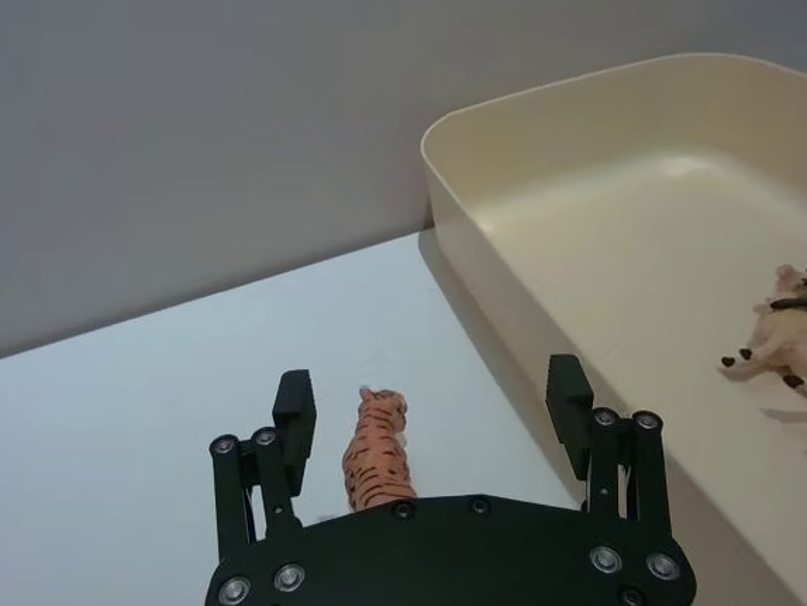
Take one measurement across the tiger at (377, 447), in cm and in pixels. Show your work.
Physical size ≈ 2.3 cm
Edge pixels: (345, 451), (405, 444)
Size in pixels = √((405 − 345)² + (451 − 444)²) = 60 px
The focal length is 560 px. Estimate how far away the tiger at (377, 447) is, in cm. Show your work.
Depth = focal length × physical size ÷ size in pixels = 560 × 2.3 ÷ 60 = 21.5 cm
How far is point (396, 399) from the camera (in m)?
0.229
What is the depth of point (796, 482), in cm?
22.9
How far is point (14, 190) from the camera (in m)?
0.287
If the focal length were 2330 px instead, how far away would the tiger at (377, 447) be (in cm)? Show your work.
Depth = focal length × physical size ÷ size in pixels = 2330 × 2.3 ÷ 60 = 89.3 cm
